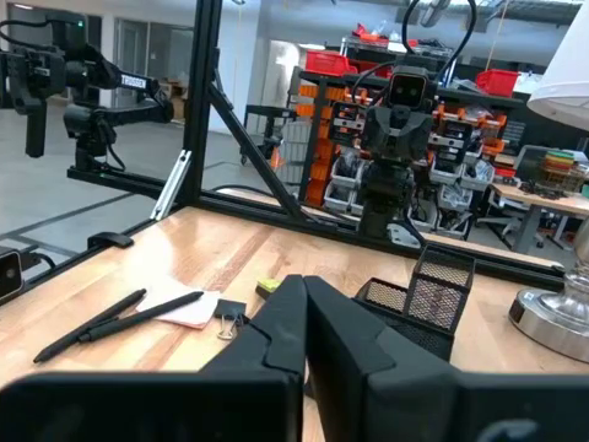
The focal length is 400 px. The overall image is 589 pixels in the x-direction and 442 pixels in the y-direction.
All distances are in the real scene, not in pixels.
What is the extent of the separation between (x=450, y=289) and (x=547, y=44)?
16.157 ft

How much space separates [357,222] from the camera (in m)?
0.78

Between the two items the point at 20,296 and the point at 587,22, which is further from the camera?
the point at 587,22

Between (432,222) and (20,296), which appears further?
(432,222)

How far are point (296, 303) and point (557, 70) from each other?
546 millimetres

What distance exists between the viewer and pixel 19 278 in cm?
38.5

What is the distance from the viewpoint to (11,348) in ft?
1.05

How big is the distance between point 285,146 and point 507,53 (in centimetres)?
293.5

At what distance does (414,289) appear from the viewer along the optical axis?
39.9 centimetres

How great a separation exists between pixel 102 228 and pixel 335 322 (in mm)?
2691

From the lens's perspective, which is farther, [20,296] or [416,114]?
[416,114]

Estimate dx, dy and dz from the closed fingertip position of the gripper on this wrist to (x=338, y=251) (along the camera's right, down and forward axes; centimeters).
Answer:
(7.1, 3.3, 57.8)

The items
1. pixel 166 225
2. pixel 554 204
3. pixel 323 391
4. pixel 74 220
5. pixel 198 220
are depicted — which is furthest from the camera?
pixel 74 220

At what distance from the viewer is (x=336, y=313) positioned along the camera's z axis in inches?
3.17

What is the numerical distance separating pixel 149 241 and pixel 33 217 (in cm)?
236.3

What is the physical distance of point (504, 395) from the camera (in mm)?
36

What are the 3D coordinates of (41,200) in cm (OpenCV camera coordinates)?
(-183.4, -14.7, 272.5)

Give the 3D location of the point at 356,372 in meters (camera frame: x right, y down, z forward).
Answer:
(0.010, 0.024, 0.063)

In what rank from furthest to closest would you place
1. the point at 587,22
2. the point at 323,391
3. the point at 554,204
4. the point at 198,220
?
the point at 554,204 → the point at 198,220 → the point at 587,22 → the point at 323,391

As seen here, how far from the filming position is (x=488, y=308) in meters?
0.58

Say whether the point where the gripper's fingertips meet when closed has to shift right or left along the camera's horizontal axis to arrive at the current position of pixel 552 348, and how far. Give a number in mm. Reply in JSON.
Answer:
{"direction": "right", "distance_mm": 308}

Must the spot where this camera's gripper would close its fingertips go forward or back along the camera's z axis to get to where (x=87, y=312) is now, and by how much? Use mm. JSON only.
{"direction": "forward", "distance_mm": 281}

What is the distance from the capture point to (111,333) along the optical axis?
364 mm

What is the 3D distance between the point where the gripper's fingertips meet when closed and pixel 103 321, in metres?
0.33

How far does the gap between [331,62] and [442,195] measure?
1.13 meters

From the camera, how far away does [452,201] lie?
2.17m

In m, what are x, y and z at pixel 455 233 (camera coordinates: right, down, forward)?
(0.855, 0.069, 2.187)
